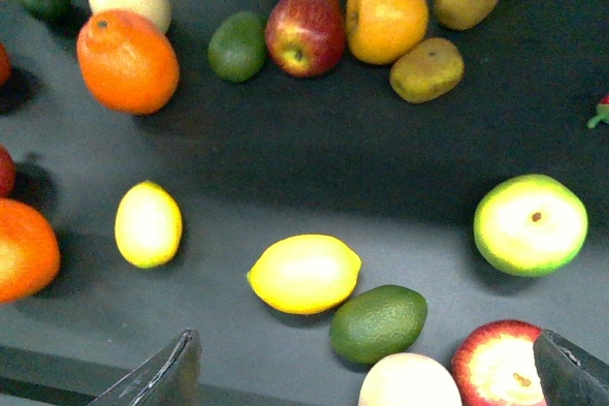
Query: With x increasing toward the image's left edge, which of the green-and-white apple near x=531, y=221 or the dark green pebbled fruit near x=237, y=45 has the smaller x? Answer in JSON.
Result: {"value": "the green-and-white apple"}
Query: From the camera's viewpoint, on which side of the lemon near x=306, y=273 is the green-and-white apple near x=531, y=221 located: right or left? Answer in JSON.
Result: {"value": "right"}
Query: With y growing downward, would a filter keeping objects whose y is smaller than the y of the dark green pebbled fruit near x=237, y=45 keep the green-and-white apple near x=531, y=221? Answer in JSON.
Result: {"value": "no"}
